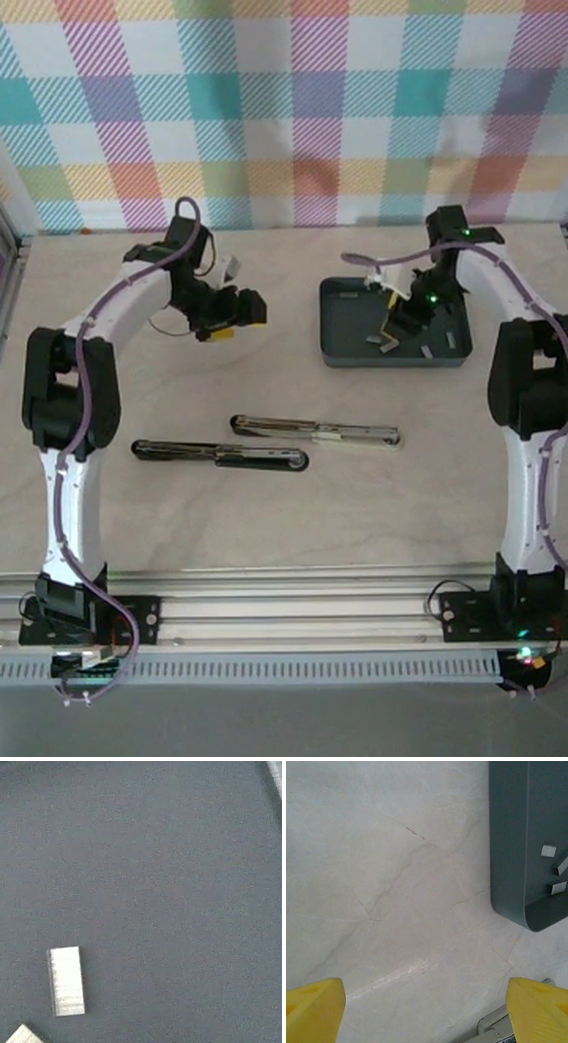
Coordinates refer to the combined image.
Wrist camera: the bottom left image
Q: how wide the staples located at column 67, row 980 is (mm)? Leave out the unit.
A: 11
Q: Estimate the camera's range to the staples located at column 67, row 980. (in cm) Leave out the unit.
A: 15.2
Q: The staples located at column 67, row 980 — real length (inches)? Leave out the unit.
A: 1.0
